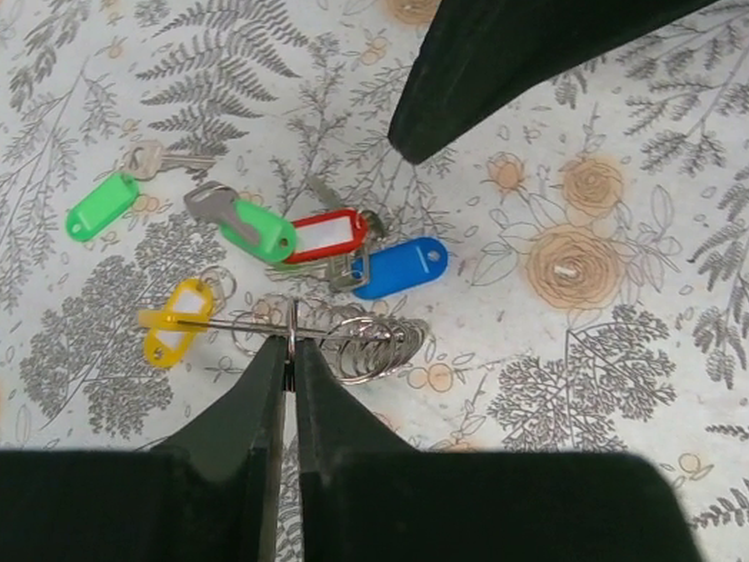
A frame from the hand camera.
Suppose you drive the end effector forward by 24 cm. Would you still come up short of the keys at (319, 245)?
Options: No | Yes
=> No
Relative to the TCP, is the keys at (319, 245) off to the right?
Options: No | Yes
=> Yes
